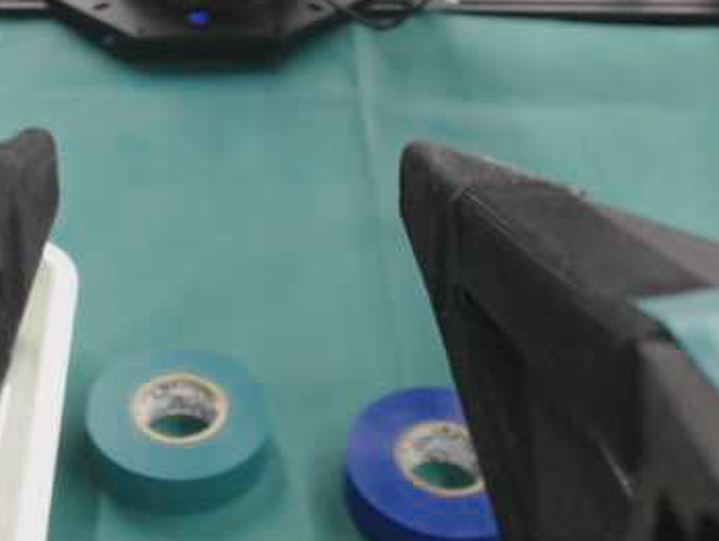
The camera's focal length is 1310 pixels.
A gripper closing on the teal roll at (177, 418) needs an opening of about 6.9 centimetres.
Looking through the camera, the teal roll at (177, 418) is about 52.9 centimetres away.
